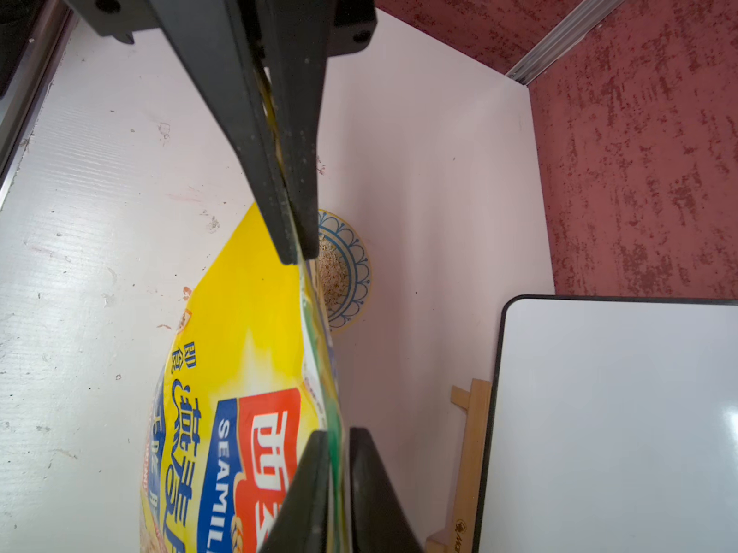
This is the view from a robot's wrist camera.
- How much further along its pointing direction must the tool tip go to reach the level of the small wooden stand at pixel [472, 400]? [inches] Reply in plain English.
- Around 7.4 inches forward.
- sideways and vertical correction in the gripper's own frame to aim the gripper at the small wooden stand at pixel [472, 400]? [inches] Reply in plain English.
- You'd move 5.9 inches right and 7.4 inches down.
